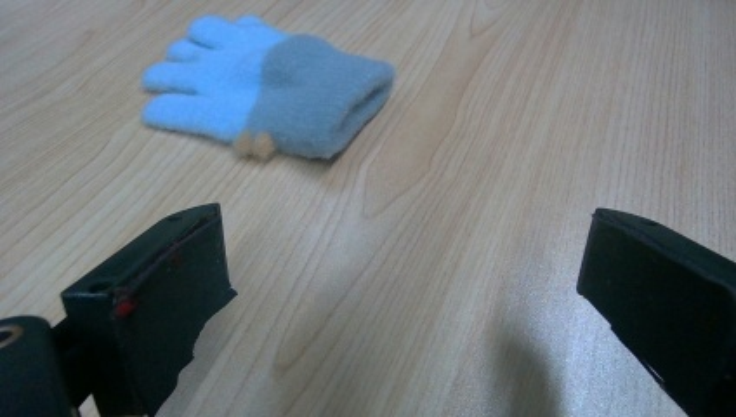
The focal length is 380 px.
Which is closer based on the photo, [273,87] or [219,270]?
[219,270]

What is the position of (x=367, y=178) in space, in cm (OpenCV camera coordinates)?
(0.0, -1.2, 15.2)

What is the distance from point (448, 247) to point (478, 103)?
0.078 meters

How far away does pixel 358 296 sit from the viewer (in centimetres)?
12.3

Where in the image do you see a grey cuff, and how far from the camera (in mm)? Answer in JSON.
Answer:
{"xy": [268, 82], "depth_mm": 171}

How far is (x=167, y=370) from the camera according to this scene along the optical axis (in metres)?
0.069

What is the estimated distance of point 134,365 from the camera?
2.37 inches

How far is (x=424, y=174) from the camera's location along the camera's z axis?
0.151m

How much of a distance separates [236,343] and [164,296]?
56 mm

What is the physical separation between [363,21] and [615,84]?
0.138 metres

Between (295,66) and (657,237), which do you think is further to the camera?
(295,66)

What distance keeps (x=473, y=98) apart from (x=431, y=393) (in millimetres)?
129

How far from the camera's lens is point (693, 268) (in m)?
0.062

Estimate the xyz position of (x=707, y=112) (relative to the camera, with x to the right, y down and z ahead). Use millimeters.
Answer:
(146, -42, 161)

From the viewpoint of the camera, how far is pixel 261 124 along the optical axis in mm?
158

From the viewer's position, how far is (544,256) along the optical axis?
127mm

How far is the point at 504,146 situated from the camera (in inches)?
6.19

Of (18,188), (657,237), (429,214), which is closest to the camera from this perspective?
(657,237)
